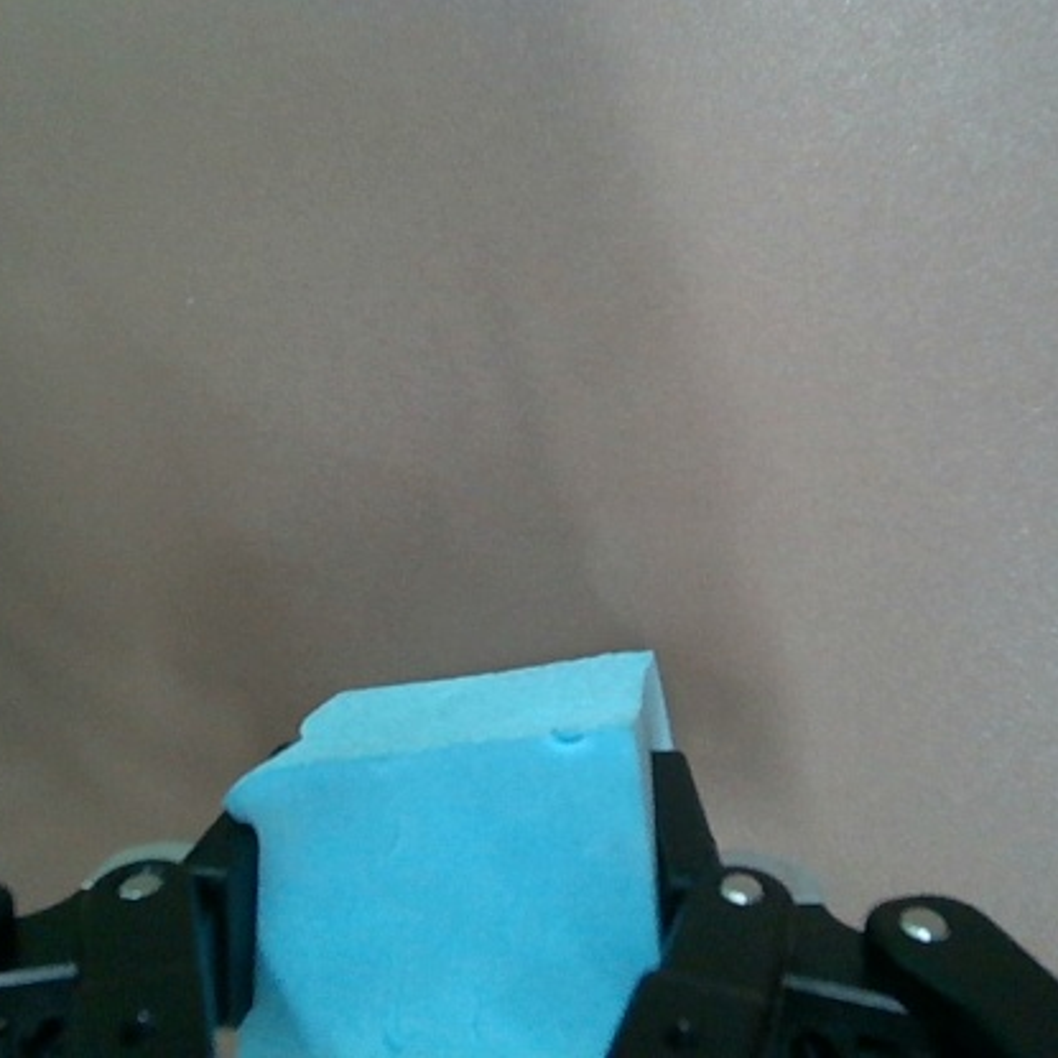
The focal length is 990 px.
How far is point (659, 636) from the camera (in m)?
0.176
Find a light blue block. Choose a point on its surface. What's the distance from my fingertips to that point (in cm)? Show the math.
Where the fingertips would meet: at (478, 830), depth ~ 16.4 cm
Light blue block: at (457, 827), depth ~ 11.7 cm
Forward = object depth - fingertip depth = 11.7 - 16.4 = -4.7 cm
Right of the fingertips ~ 0.0 cm
Down from the fingertips ~ -1.8 cm
Total distance = sqrt(forward**2 + right**2 + down**2) = sqrt((-4.7)**2 + 0.0**2 + (-1.8)**2) = 5.0 cm
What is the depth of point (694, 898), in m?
0.115
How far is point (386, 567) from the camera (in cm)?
18.8
